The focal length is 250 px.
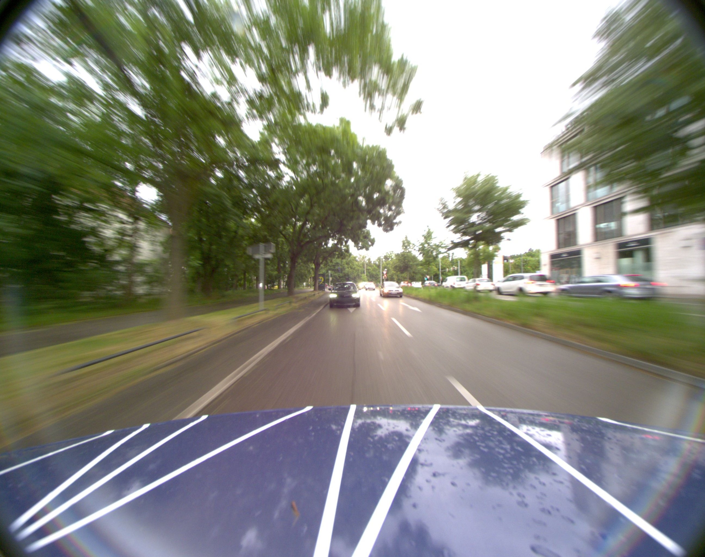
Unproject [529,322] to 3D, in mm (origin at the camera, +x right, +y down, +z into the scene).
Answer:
(5093, 1188, 7164)

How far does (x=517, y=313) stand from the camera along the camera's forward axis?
813 centimetres

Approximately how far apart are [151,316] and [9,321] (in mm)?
3349

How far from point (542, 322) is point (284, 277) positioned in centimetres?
3497

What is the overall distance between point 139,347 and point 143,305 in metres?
7.91

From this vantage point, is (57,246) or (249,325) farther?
(57,246)

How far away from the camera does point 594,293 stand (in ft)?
40.0

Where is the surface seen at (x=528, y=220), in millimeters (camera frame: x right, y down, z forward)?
(8236, -2845, 11669)

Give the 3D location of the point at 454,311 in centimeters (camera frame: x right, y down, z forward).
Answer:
(485, 144, 1191)

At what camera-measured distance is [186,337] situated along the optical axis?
5.93 m

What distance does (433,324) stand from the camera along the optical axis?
8908mm

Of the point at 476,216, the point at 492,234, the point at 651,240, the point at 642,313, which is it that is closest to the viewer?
the point at 642,313

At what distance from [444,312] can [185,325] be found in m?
10.4

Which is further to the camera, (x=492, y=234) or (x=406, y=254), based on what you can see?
(x=406, y=254)

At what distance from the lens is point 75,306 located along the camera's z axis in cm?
856

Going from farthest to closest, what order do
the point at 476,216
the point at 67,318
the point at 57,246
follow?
the point at 476,216 > the point at 57,246 > the point at 67,318

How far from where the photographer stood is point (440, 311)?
40.8 feet

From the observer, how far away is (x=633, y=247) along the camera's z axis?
1948 cm

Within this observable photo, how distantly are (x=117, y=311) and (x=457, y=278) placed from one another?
1163 inches

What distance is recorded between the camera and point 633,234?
63.9ft

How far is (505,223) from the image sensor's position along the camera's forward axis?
36.1ft

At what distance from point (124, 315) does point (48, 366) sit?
22.3ft

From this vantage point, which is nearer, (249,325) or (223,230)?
(249,325)
